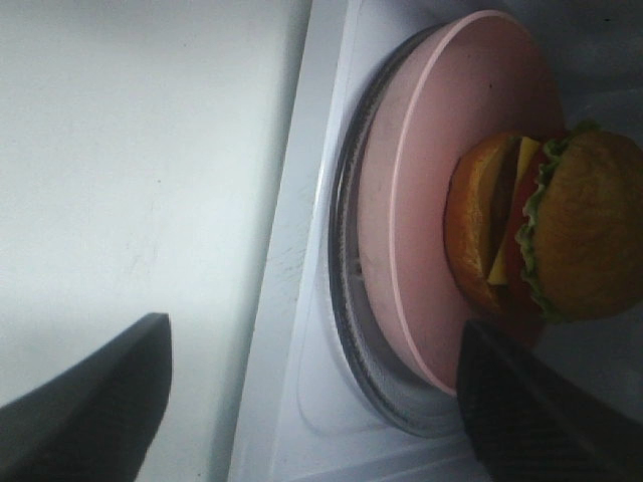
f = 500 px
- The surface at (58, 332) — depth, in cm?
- 20.0 centimetres
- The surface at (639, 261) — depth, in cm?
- 23.0 centimetres
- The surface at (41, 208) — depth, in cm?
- 19.3 centimetres
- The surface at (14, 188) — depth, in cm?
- 18.7 centimetres
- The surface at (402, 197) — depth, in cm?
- 26.3 centimetres
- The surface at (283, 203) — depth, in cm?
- 24.3 centimetres
